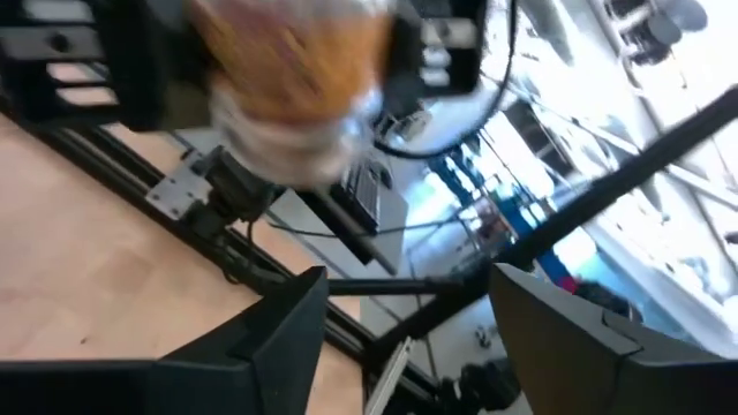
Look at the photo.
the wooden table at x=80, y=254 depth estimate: 39.0 cm
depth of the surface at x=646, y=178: 49.8 cm
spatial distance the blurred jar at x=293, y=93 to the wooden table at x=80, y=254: 43.0 cm
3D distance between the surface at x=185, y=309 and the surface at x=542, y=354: 46.0 cm
